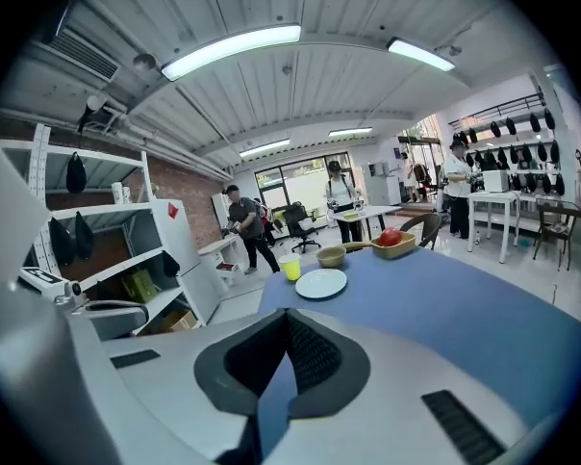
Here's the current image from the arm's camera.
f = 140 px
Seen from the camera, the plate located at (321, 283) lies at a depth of 1.4 ft.
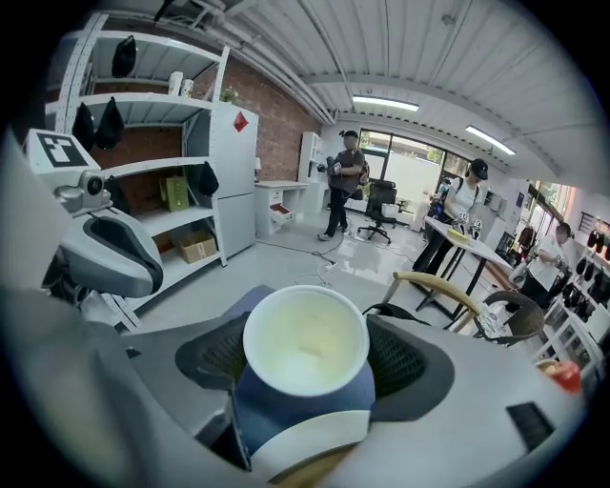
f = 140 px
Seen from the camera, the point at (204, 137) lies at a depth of 2.8 ft.
